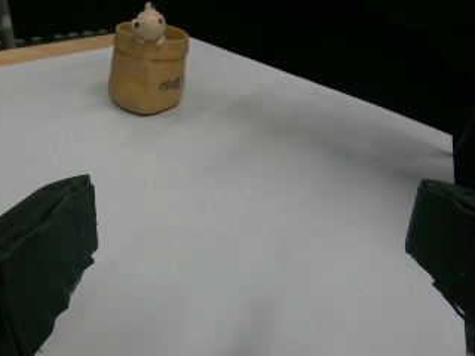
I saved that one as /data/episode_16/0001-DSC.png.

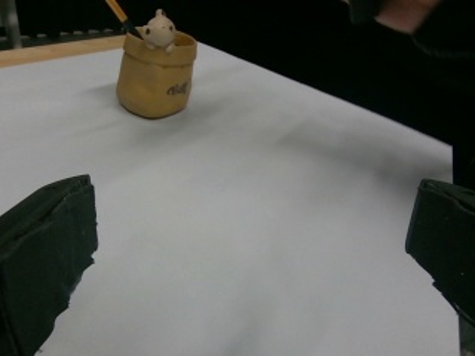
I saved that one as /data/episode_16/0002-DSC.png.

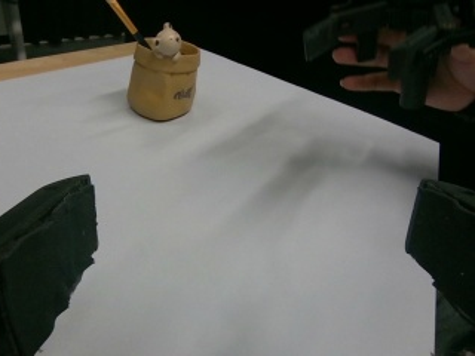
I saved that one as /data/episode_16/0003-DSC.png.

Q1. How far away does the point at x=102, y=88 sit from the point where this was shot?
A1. 16.6 inches

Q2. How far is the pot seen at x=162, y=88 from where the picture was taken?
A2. 14.1 inches

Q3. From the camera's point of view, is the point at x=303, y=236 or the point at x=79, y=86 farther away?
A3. the point at x=79, y=86

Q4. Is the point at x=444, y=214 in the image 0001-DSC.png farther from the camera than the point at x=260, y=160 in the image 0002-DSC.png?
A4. no

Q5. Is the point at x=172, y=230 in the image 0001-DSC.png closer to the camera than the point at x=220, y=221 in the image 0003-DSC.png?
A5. yes

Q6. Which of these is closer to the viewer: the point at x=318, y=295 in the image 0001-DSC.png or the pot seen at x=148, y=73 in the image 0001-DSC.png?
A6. the point at x=318, y=295 in the image 0001-DSC.png

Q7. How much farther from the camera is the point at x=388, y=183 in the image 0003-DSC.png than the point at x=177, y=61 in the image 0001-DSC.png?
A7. 2.2 inches

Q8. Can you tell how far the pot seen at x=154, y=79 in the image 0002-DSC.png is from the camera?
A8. 12.7 inches

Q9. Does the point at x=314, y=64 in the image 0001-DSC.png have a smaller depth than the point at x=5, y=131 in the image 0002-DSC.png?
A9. no

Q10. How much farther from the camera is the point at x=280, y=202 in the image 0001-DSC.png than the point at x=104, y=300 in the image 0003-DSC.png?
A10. 3.2 inches

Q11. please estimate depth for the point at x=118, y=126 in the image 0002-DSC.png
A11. 12.6 inches

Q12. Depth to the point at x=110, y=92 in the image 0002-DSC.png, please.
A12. 14.8 inches

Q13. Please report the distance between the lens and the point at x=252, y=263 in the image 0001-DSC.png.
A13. 8.5 inches

